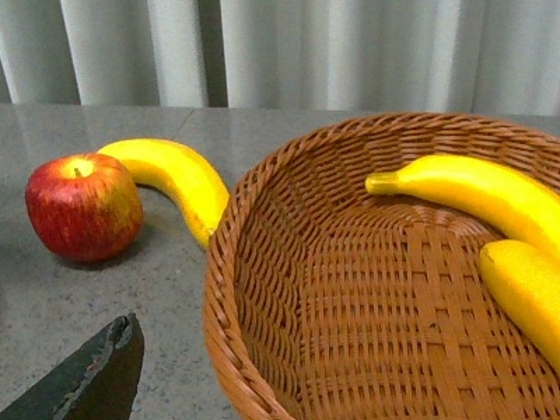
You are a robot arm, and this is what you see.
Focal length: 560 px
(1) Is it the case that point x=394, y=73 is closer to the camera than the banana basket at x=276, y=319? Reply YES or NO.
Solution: NO.
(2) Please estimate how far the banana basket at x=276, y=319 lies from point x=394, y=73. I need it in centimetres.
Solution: 43.2 centimetres.
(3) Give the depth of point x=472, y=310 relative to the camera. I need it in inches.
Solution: 12.4 inches.
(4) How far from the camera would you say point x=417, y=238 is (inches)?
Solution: 14.9 inches.
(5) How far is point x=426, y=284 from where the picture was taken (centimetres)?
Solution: 33.6 centimetres.
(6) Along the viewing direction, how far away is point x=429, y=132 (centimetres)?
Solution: 41.4 centimetres.
